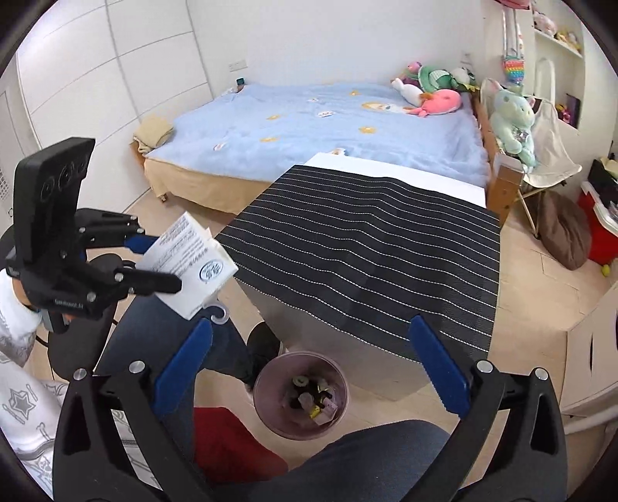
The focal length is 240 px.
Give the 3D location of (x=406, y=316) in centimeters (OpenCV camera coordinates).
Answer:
(10.8, 7.2, 24.1)

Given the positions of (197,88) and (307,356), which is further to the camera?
(197,88)

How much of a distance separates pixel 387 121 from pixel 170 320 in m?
0.991

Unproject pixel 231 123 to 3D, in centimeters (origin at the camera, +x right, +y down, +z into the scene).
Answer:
(-43.2, -71.2, 114.7)

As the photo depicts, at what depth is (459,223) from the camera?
0.316 meters

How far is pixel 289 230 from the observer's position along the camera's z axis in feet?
1.203

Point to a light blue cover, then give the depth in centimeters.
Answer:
[328, 128], 85.3 centimeters

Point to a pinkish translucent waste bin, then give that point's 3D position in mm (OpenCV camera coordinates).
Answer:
(267,409), at (-98, 372, 460)

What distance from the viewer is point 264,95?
4.954ft

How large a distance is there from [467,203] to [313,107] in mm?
1069

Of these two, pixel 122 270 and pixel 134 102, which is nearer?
pixel 122 270

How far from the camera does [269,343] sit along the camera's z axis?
0.689m

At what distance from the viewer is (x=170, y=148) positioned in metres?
1.082

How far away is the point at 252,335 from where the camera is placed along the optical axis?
28.41 inches

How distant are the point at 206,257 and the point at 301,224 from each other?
22.2cm

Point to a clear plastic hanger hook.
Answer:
(218, 314)

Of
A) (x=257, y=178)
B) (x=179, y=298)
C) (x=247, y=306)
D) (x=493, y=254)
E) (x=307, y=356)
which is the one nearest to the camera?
(x=179, y=298)

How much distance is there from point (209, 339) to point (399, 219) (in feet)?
1.054

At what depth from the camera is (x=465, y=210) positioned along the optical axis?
334mm

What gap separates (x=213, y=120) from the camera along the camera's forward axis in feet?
4.102
